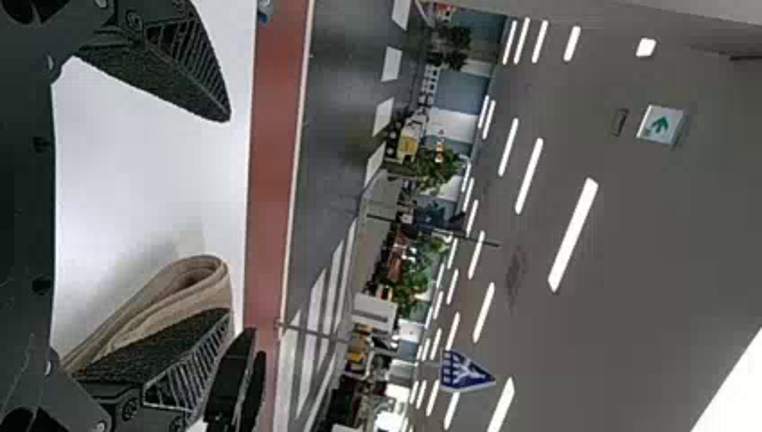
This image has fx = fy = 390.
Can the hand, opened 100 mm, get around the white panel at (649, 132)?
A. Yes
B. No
B

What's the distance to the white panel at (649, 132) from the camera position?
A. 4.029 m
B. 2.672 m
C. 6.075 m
B

